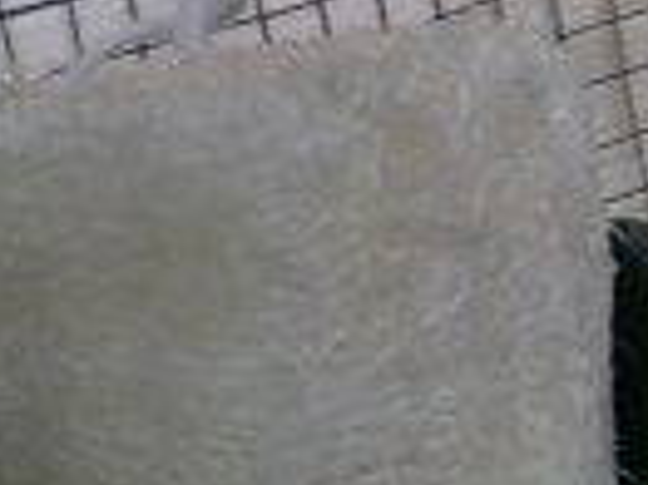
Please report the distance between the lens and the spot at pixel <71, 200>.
2.9 in
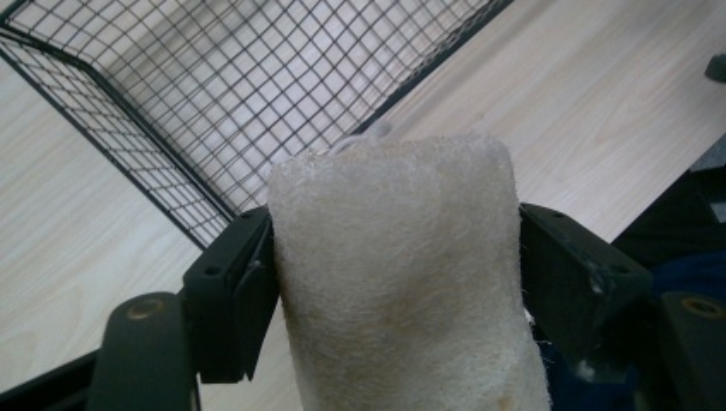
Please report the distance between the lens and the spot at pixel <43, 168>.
9.5 in
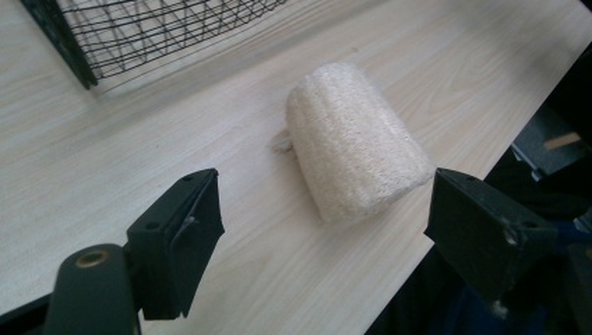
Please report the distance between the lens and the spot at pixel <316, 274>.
7.0 in
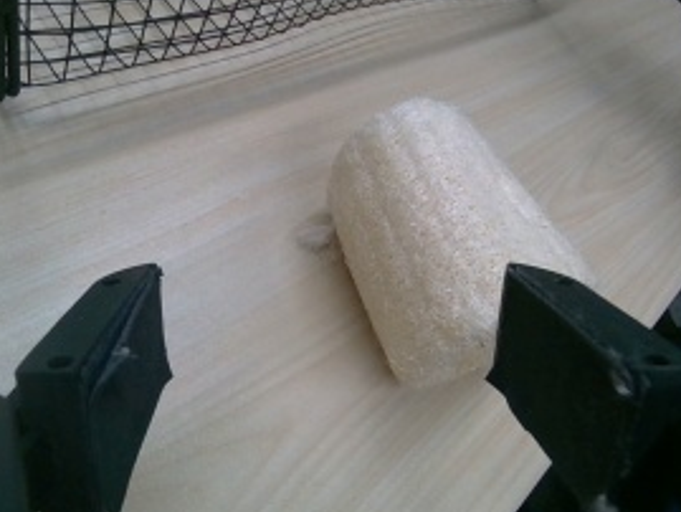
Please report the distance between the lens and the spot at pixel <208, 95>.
8.5 in
